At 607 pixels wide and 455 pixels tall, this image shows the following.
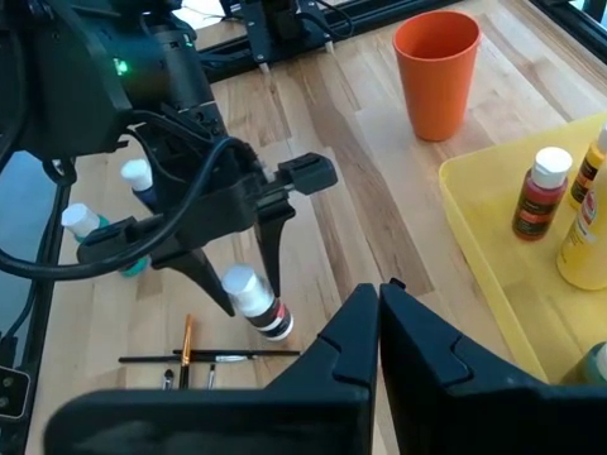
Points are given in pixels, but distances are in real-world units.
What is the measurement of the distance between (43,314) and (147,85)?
37.2 centimetres

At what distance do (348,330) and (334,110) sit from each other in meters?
0.51

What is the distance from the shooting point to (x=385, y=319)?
85 millimetres

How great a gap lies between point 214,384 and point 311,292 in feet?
0.40

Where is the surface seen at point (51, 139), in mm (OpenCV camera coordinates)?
(-119, -42, 205)

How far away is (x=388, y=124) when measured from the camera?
516mm

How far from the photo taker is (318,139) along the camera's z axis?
0.53m

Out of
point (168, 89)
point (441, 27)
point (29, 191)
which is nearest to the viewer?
point (168, 89)

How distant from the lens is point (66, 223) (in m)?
0.41

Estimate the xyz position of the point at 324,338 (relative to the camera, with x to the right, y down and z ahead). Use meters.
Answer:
(0.004, 0.019, 0.072)

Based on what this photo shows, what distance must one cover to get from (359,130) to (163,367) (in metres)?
0.35

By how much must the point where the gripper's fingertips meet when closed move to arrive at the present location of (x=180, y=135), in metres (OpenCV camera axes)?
(-0.091, -0.070, 0.132)

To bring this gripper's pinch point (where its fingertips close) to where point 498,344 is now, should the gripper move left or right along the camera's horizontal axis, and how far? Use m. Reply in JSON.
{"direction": "right", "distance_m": 0.145}

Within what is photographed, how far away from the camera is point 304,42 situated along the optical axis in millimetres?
637

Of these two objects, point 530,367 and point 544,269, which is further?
point 544,269

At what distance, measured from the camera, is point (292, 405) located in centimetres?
3.4

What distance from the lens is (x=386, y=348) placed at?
8.6 cm

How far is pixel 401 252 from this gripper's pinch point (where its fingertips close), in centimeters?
31.0

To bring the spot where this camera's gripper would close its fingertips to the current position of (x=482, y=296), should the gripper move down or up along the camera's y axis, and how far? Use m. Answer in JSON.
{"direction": "down", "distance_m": 0.045}

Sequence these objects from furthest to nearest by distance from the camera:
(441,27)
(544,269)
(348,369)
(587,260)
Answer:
(441,27)
(544,269)
(587,260)
(348,369)

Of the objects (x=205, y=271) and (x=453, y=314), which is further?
(x=453, y=314)

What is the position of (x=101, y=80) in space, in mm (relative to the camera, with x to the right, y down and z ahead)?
(-88, -65, 188)

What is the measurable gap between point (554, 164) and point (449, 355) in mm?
302

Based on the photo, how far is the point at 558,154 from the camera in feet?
1.00

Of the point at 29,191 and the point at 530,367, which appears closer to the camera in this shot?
the point at 530,367

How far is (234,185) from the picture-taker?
0.757 feet

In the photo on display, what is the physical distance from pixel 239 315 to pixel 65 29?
0.29 metres
